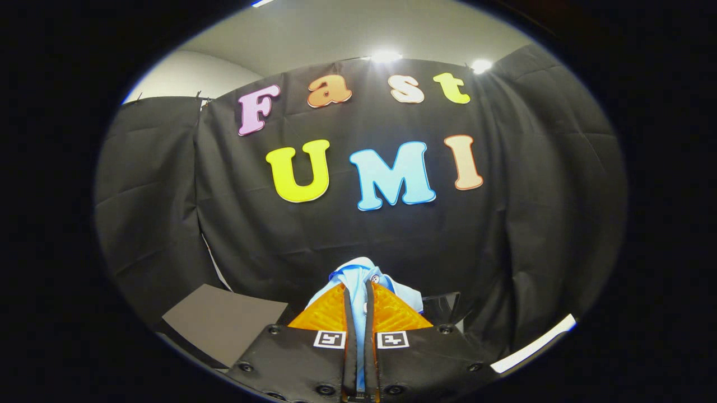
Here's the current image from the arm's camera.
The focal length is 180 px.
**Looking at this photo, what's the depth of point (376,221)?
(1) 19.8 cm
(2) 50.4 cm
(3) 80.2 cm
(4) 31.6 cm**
(3) 80.2 cm

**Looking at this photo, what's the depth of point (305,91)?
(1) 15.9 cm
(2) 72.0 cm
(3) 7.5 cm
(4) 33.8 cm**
(2) 72.0 cm

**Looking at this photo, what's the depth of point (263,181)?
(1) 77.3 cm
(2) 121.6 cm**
(1) 77.3 cm

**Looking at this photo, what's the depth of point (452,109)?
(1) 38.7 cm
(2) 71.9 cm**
(2) 71.9 cm

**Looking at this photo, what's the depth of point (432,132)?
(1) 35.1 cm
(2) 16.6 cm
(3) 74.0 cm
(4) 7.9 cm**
(3) 74.0 cm

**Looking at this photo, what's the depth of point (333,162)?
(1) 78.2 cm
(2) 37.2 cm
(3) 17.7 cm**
(1) 78.2 cm

